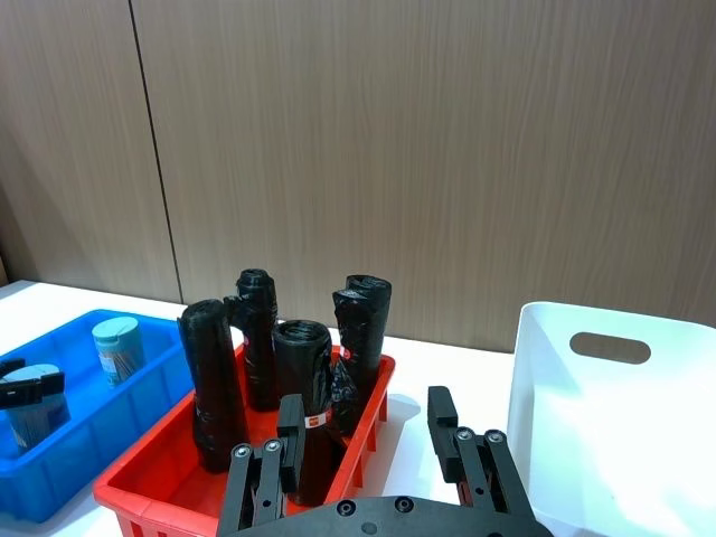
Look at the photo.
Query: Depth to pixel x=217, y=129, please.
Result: Maybe 62.5 centimeters.
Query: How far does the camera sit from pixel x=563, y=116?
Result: The camera is 48.9 centimeters from pixel x=563, y=116.
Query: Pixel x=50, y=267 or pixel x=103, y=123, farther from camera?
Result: Pixel x=50, y=267 is further.
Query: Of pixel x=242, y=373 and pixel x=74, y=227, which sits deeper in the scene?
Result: Pixel x=74, y=227 is the more distant one.
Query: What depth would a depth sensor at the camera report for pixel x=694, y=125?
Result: 45.5 centimeters from the camera.
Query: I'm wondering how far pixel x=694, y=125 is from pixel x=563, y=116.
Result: Around 12.7 centimeters.
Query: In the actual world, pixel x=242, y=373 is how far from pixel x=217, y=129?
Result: Approximately 35.1 centimeters.
